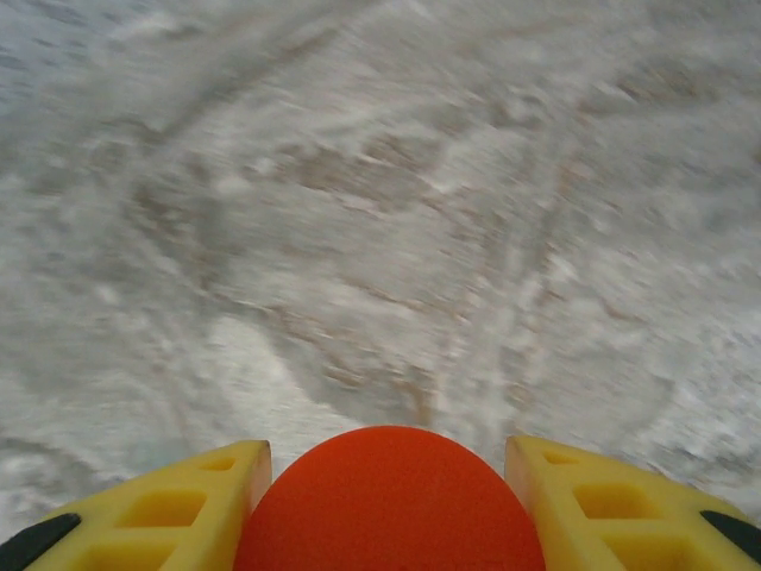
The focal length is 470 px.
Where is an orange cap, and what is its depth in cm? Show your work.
Location: (384, 499)
Edge pixels: (263, 498), (515, 498)
Size in pixels = 515 − 263 = 252 px
Physical size ≈ 4.1 cm
Distance = focal length × physical size ÷ size in pixels = 470 × 4.1 ÷ 252 = 7.6 cm
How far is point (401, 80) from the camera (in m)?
0.263
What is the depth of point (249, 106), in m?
0.326
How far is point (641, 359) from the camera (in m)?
0.185
